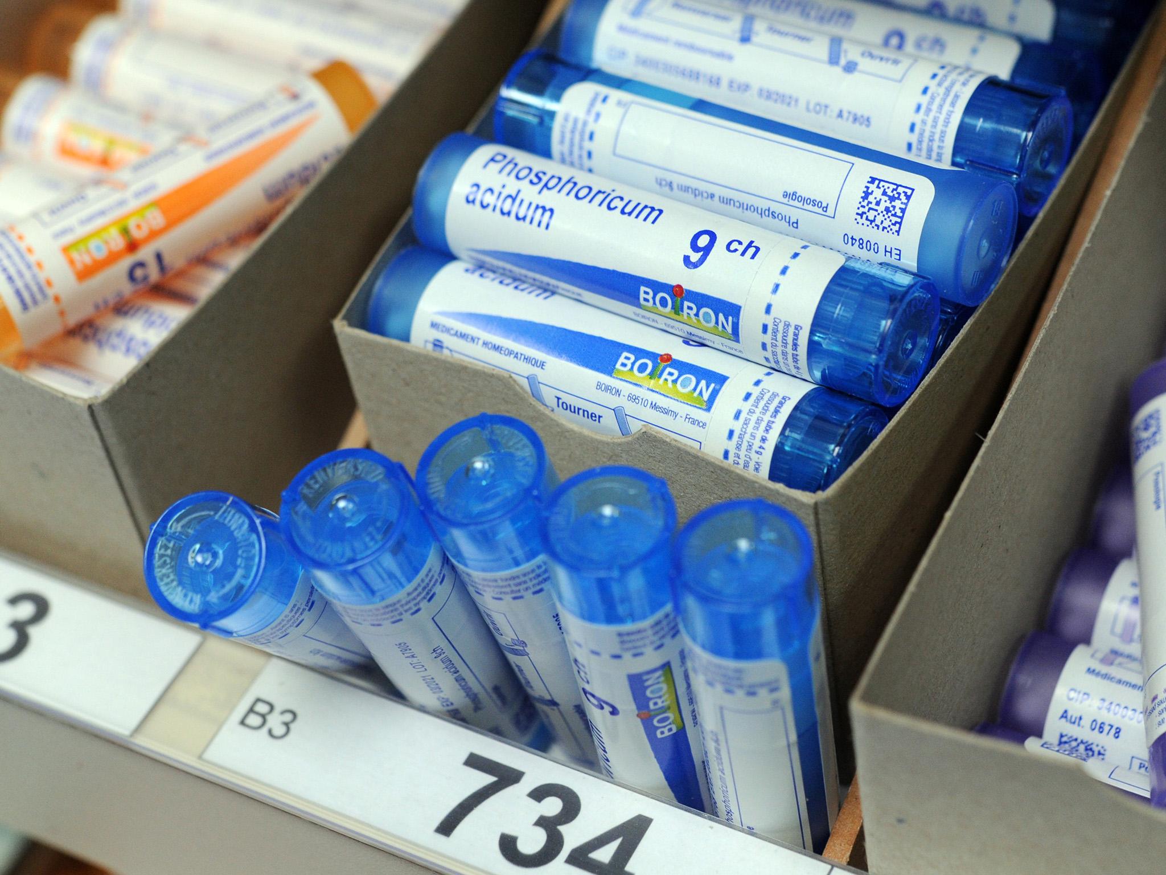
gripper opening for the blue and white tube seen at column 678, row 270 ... 15 millimetres
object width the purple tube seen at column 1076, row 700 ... 14 millimetres
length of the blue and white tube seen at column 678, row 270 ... 67 millimetres
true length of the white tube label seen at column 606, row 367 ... 48 millimetres
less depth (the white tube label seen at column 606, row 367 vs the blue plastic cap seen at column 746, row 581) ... The blue plastic cap
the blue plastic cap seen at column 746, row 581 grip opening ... 17 millimetres
